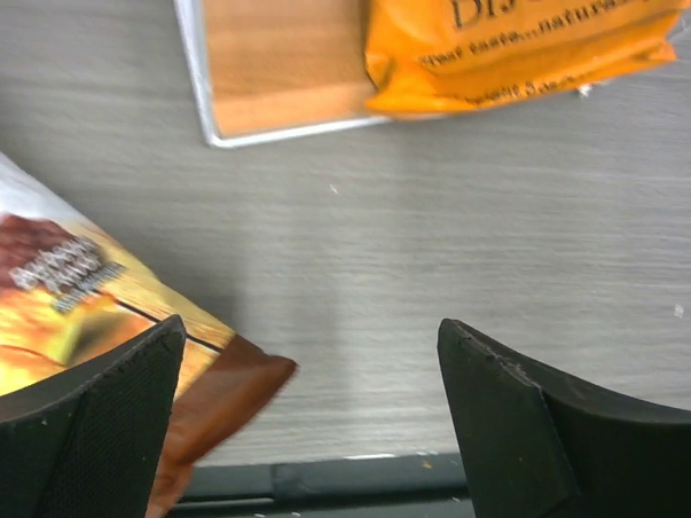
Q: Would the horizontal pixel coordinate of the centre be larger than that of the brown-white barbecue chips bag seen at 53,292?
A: yes
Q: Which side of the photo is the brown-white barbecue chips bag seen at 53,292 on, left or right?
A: left
